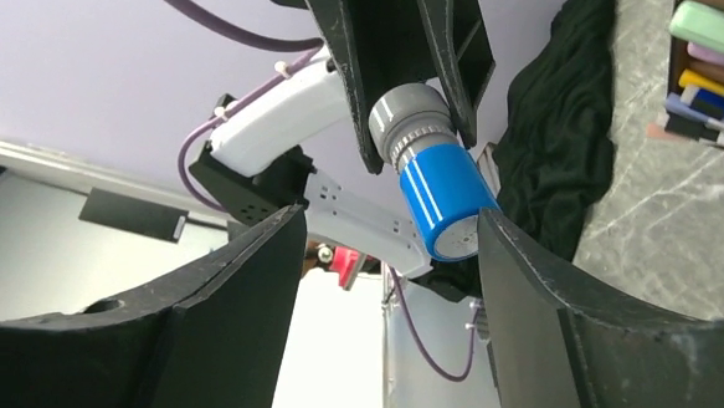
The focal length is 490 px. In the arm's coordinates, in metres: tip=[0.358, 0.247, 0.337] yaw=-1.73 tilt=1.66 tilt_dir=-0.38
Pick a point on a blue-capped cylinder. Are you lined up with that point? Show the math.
Blue-capped cylinder: at (445, 190)
Going straight down, the gripper lands at: (433, 228)
Error right in the image ≈ 0.009 m
Error up in the image ≈ 0.009 m
Image right, in the arm's axes = (cos(yaw), sin(yaw)) = (cos(-1.73), sin(-1.73)) = (-0.159, -0.987)
Image up, in the arm's axes = (-sin(yaw), cos(yaw)) = (0.987, -0.159)
Move = error right · image right + error up · image up = 0.009 · (-0.159, -0.987) + 0.009 · (0.987, -0.159) = (0.007, -0.010) m
Target = tip + move = (0.358, 0.247) + (0.007, -0.010) = (0.365, 0.237) m
Length of the move = √(0.007² + (-0.010)²) = 0.012 m
Lined up (within 0.02 m)? 0.012 < 0.02, so yes
